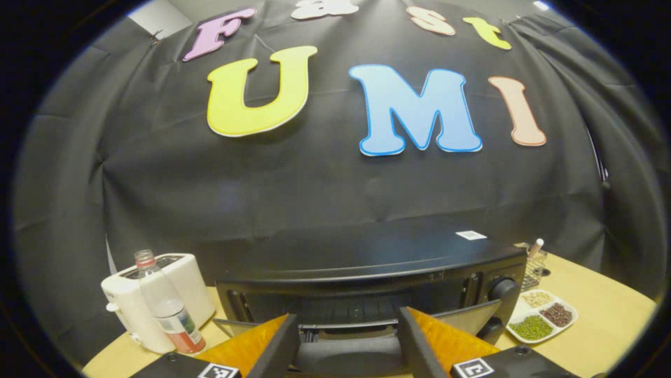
closer to camera (the black electric oven at (377, 268) vs the dark handle bar at (349, 359)) ... the dark handle bar
greater camera distance (pixel (205, 159), the plastic bottle at (170, 306)) ... pixel (205, 159)
pixel (264, 91) z-depth ... 56.1 centimeters
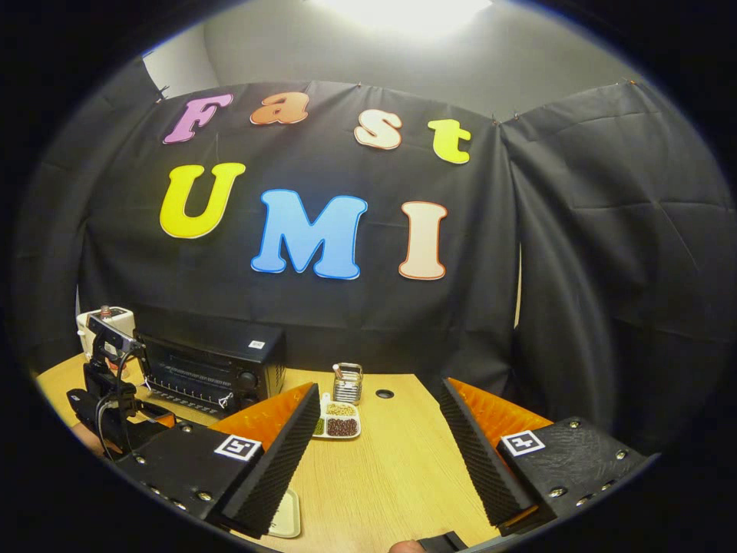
closer to camera (the divided dish at (340, 421) vs the electric oven at (212, 369)) ... the electric oven
pixel (261, 168) z-depth ... 68.9 centimeters
